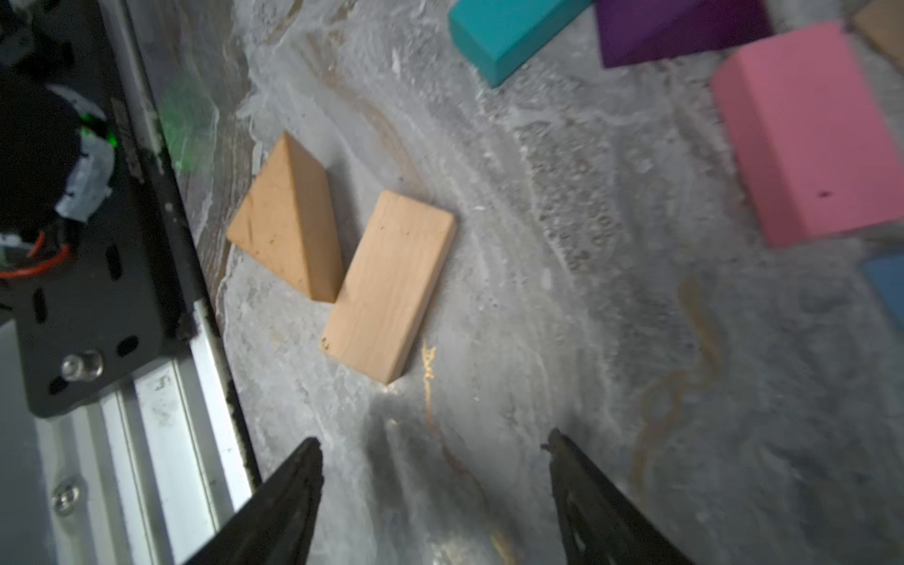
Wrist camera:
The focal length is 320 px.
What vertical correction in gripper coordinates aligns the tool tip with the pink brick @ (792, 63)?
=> Up by 0.099 m
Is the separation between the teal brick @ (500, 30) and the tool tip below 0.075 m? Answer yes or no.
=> No
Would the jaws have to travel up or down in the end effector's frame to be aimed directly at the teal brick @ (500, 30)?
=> Up
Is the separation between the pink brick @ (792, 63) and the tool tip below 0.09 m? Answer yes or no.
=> No
